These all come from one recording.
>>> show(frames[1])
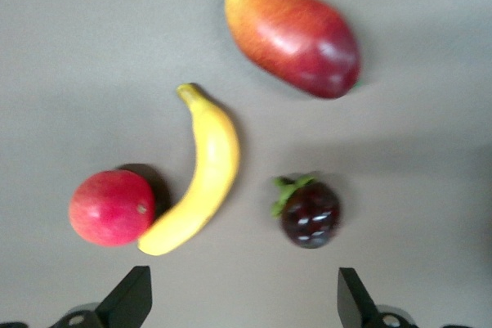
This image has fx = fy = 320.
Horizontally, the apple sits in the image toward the left.
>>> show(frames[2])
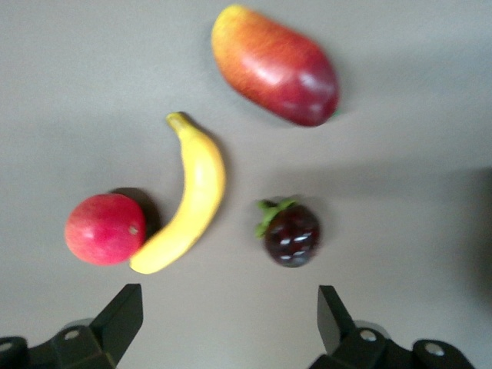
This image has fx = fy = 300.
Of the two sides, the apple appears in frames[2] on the left.
